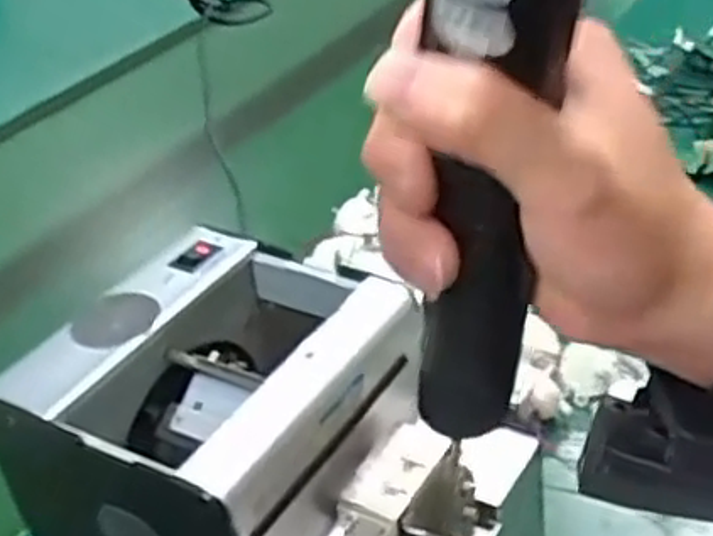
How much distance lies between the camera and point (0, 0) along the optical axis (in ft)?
4.636

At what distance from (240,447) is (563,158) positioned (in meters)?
0.173

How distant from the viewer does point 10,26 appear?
4.683 feet

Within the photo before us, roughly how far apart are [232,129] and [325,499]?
58.3cm

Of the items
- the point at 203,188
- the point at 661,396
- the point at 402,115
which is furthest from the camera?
the point at 203,188

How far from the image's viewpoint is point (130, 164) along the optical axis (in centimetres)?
112.2

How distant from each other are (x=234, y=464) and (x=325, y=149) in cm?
62.8

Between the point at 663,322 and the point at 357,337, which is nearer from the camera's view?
the point at 663,322

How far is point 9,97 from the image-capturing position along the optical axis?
4.734 ft

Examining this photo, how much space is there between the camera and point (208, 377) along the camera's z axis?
42.4 cm

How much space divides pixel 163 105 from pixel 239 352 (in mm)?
678

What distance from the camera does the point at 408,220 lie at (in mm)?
291

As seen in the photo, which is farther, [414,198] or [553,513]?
[553,513]

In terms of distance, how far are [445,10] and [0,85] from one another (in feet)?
4.261

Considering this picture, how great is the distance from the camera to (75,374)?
405mm

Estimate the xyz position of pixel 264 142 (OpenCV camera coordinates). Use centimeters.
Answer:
(-8.3, -11.7, 95.3)

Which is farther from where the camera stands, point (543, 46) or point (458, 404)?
point (458, 404)

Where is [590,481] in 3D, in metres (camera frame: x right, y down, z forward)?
(0.078, 0.071, 0.331)

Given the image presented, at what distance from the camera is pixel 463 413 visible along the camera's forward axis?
1.146 feet

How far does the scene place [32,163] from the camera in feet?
3.533

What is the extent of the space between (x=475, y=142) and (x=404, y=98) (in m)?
0.022

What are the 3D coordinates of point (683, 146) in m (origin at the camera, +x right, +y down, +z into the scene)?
(0.253, -0.094, 0.752)

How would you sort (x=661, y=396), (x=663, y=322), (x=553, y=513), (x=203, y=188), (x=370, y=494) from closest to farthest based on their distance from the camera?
(x=663, y=322) < (x=661, y=396) < (x=370, y=494) < (x=553, y=513) < (x=203, y=188)
